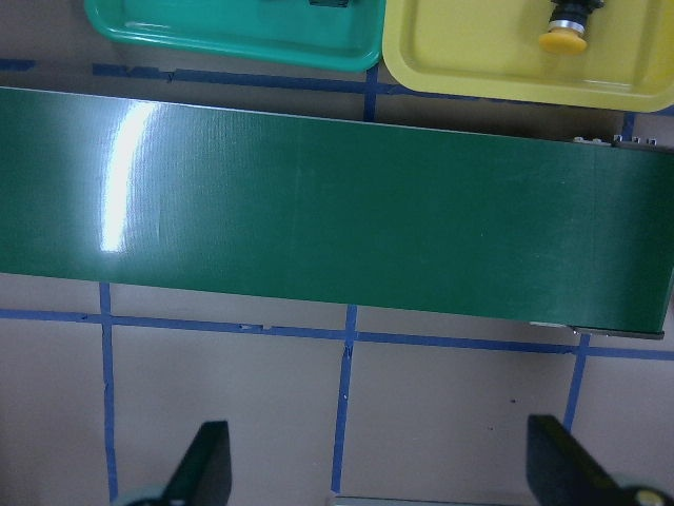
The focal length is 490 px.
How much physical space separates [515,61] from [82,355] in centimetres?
50.5

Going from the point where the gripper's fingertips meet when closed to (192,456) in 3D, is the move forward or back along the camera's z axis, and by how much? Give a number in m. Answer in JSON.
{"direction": "back", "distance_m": 0.037}

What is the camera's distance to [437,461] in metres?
0.528

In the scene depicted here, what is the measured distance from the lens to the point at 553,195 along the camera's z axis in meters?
0.390

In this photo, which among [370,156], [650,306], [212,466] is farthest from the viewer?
[650,306]

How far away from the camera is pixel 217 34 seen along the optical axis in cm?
42.3

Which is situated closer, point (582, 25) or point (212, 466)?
point (212, 466)

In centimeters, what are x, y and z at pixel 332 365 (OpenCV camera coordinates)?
(-0.7, 11.5, 50.2)

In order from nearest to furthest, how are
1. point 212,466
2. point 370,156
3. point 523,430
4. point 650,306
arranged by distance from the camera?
point 212,466 → point 370,156 → point 650,306 → point 523,430

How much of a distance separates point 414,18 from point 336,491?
483 mm

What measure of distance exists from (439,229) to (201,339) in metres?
0.265

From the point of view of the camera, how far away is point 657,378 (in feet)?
1.654

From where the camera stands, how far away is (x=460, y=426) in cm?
51.8

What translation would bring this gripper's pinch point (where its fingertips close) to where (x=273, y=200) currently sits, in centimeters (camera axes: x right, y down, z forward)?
(-6.4, -9.9, 23.1)

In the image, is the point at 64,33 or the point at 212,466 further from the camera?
the point at 64,33

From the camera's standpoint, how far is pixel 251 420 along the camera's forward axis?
1.700ft

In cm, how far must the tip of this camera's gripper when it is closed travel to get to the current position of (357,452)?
39.9

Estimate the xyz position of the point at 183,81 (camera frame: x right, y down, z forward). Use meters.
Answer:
(-0.139, -0.153, 0.438)

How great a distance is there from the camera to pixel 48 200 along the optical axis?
0.391 meters

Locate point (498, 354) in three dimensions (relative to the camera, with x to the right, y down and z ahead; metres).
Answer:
(0.162, 0.103, 0.499)

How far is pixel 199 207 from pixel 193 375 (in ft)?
0.666

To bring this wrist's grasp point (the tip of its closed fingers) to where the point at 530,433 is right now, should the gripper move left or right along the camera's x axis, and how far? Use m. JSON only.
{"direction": "right", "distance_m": 0.044}

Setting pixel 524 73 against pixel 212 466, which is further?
pixel 524 73

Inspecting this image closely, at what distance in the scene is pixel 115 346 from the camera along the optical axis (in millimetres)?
499

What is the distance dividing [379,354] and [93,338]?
292 millimetres

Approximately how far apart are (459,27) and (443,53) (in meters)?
0.024

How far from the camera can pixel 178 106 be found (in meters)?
0.376
